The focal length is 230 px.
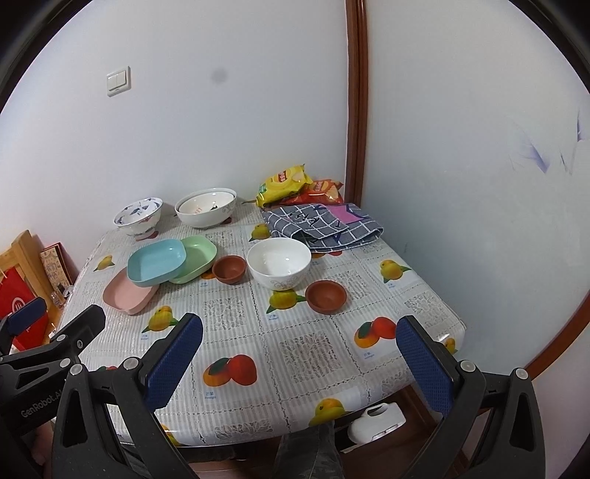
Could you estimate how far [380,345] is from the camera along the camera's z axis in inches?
13.22

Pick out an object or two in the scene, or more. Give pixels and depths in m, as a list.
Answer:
- blue plate [156,261]: 0.454 m
- white bowl [279,262]: 0.478 m

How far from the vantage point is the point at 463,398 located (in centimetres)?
4.7

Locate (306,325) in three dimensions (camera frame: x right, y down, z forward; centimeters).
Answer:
(1.1, 12.6, 37.3)

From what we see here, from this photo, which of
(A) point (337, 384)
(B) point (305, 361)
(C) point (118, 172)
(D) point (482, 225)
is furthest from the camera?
(C) point (118, 172)

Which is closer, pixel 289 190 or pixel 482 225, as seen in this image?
pixel 482 225

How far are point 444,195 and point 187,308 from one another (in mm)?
644

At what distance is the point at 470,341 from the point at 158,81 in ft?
3.894

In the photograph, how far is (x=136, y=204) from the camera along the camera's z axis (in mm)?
633

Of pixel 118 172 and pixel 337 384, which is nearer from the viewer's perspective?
pixel 337 384

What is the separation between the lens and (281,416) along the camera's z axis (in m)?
0.246

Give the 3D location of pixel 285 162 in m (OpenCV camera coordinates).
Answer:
(-0.052, -0.316, 0.765)

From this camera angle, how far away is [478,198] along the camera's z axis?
385mm

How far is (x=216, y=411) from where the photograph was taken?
244 mm

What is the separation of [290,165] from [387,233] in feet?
1.382

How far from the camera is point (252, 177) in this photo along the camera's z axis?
758mm

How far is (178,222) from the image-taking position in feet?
2.217

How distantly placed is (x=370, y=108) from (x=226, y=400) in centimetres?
88.7
